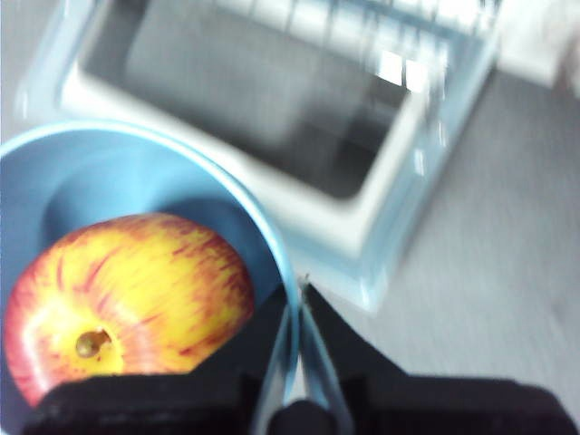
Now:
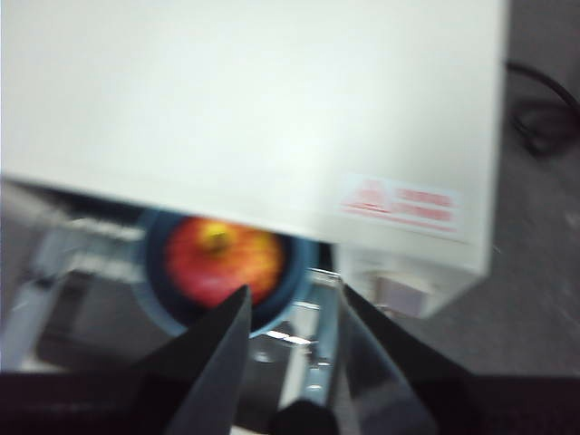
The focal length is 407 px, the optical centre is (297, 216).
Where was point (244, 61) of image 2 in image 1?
out of view
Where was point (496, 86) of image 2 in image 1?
out of view
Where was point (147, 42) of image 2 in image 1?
out of view
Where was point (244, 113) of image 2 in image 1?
out of view
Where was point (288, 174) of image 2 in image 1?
out of view
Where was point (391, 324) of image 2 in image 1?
on the gripper
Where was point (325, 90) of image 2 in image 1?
out of view
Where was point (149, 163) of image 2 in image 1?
out of view
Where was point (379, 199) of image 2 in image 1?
out of view
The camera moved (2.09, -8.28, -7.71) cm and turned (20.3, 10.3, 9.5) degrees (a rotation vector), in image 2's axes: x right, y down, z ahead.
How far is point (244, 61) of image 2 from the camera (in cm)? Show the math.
Same point in image 1: out of view, so can't triangulate
Estimated depth ≈ 22.2 cm
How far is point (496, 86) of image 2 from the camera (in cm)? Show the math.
Same point in image 1: out of view, so can't triangulate
Estimated depth ≈ 20.4 cm
